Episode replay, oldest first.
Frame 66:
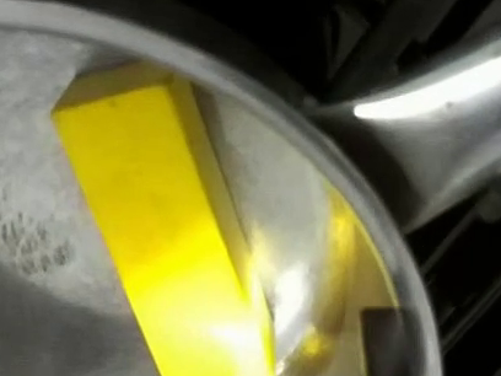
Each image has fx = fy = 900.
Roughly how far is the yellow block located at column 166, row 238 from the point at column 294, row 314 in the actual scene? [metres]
approx 0.045 metres
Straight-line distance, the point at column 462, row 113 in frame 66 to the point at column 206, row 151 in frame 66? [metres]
approx 0.079 metres
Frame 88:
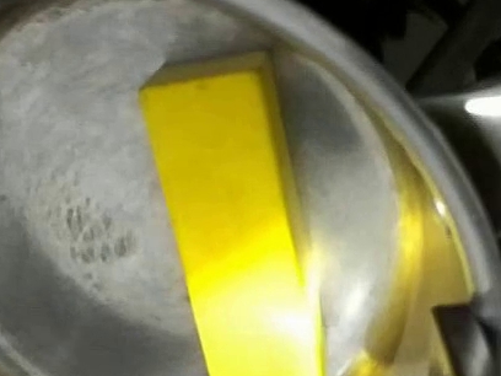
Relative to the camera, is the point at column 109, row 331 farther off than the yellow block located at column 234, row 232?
Yes
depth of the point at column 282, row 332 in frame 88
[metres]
Roughly 0.215 metres.
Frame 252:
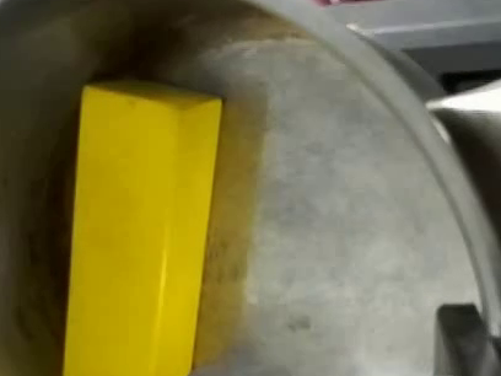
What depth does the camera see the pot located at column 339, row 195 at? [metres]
The camera is 0.216 metres from the pot located at column 339, row 195.
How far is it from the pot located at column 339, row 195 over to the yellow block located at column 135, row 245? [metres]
Looks like 0.051 metres.
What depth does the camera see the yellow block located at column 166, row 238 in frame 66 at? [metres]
About 0.209 metres.
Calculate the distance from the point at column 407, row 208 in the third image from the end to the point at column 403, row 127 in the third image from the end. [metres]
It comes to 0.016 metres.
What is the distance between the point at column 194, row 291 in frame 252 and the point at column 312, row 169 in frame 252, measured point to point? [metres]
About 0.046 metres.
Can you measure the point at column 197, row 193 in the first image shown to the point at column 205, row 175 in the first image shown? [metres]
approx 0.007 metres
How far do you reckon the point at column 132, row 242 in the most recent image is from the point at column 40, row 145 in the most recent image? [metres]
roughly 0.036 metres
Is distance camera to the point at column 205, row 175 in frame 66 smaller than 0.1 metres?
No
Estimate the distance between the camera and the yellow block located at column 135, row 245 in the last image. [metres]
The camera is 0.221 metres from the yellow block located at column 135, row 245 in the last image.
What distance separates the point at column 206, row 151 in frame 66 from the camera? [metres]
Roughly 0.215 metres.
